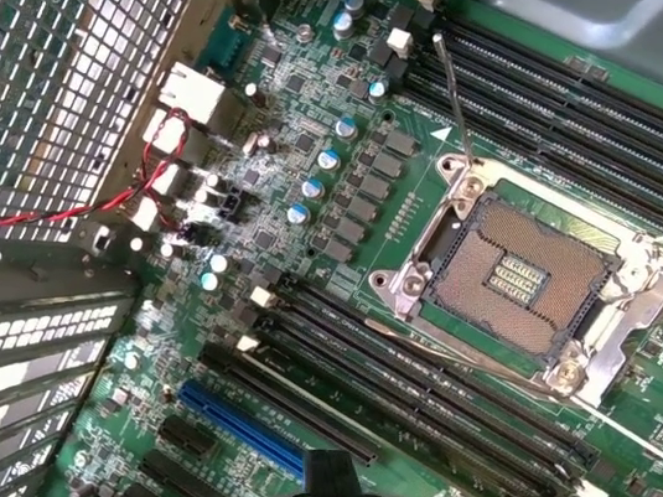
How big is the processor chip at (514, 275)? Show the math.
True size ≈ 5.8 cm
Edge pixels: (454, 243), (585, 314)
Apparent size = sqrt((585 - 454)^2 + (314 - 243)^2) = 149 px
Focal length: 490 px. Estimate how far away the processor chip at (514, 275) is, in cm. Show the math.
Depth = focal length * true size / apparent size = 490 * 5.8 / 149 = 19.1 cm
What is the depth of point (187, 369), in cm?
23.1
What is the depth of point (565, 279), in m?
0.194
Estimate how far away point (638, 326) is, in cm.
17.9
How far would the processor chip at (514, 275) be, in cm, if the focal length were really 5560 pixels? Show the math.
Depth = focal length * true size / apparent size = 5560 * 5.8 / 149 = 216.4 cm
